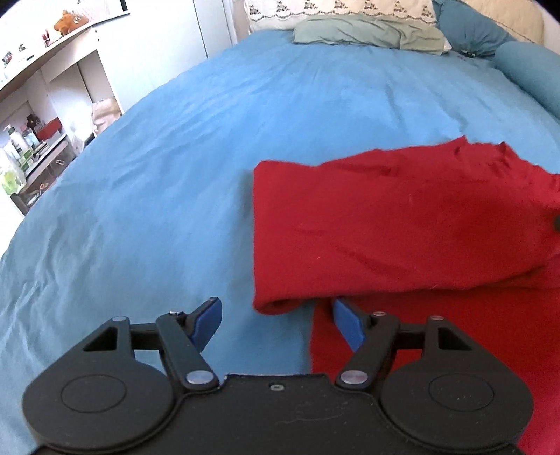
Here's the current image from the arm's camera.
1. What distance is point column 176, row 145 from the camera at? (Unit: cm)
Roughly 32.2 centimeters.
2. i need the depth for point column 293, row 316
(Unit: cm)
Roughly 16.1 centimeters.
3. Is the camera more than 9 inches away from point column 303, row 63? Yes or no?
Yes.
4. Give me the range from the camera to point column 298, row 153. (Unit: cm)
Roughly 27.5 centimeters.
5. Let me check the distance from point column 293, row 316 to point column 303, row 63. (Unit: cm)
Roughly 63.8 centimeters.
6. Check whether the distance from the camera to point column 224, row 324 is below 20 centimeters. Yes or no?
Yes.
